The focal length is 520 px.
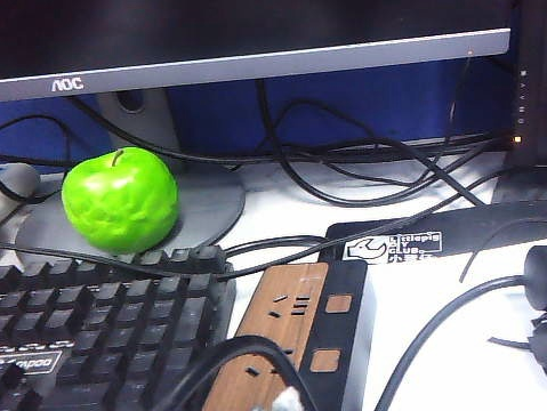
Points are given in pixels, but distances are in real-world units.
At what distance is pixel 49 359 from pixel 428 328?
0.22 metres

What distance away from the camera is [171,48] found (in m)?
0.36

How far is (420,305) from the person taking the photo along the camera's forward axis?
0.32 meters

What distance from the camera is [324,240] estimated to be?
40.6cm

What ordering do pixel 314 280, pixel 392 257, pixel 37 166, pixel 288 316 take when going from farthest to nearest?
pixel 37 166 > pixel 392 257 > pixel 314 280 > pixel 288 316

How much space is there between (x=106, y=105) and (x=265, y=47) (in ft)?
0.60

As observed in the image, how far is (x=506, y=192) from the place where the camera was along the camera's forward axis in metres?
0.41

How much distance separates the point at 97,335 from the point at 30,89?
0.647 ft

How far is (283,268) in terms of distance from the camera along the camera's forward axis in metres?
0.33

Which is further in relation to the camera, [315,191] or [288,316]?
[315,191]

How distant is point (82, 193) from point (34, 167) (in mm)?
249

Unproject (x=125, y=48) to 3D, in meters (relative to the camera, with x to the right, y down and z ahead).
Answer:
(-0.101, -0.108, 0.369)

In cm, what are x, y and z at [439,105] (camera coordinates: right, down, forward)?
(16.9, -10.2, 52.0)

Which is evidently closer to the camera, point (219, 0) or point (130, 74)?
point (219, 0)

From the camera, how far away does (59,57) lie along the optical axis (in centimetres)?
37.8

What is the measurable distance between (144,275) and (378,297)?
0.502 feet

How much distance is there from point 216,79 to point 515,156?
0.23m

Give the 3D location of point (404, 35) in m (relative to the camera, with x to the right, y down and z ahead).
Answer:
(0.087, -0.112, 0.339)

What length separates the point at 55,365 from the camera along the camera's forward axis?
30.5cm

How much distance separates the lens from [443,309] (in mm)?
303

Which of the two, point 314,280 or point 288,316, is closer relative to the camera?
point 288,316

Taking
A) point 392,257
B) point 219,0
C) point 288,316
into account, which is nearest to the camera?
point 288,316

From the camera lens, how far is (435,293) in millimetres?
329
